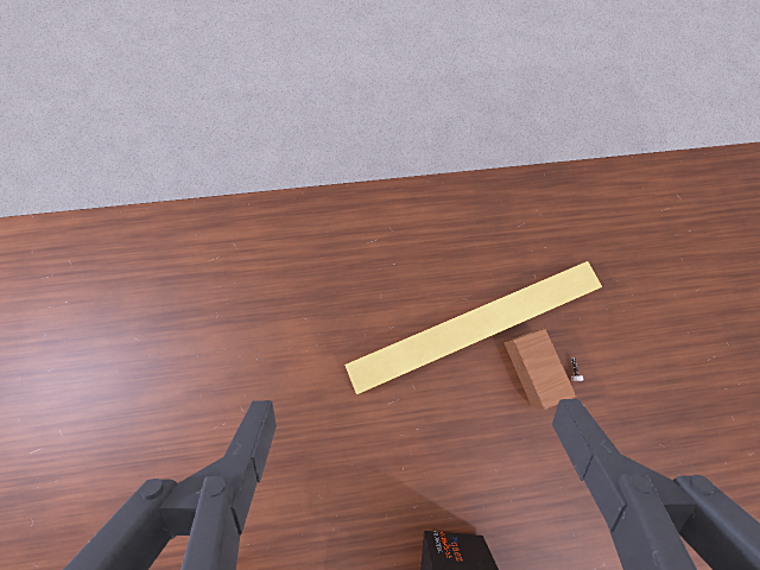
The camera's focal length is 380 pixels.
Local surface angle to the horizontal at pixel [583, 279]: 0°
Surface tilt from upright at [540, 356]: 90°
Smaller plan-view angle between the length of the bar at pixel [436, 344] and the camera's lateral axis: 23°
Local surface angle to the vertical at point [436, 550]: 11°
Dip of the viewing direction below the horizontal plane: 77°
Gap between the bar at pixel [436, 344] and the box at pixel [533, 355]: 1cm
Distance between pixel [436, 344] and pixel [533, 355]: 9cm
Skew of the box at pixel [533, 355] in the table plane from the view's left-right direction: 70°
